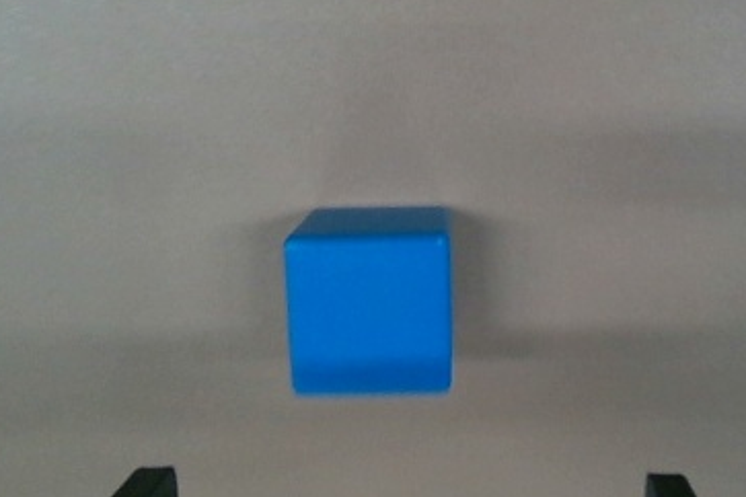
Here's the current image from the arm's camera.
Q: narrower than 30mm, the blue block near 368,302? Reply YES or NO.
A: NO
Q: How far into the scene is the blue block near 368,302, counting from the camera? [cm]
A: 23.7
